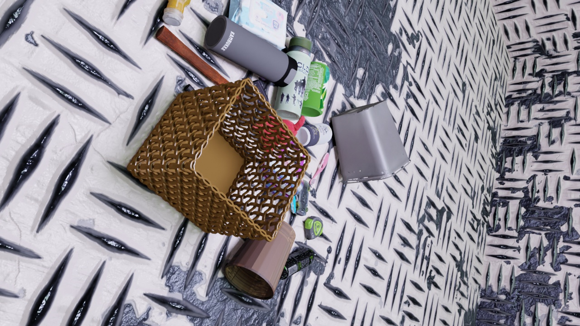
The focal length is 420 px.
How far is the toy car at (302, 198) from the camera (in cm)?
120.5
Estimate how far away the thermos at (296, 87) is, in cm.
116.0
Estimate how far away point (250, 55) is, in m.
0.983
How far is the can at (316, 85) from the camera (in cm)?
121.4
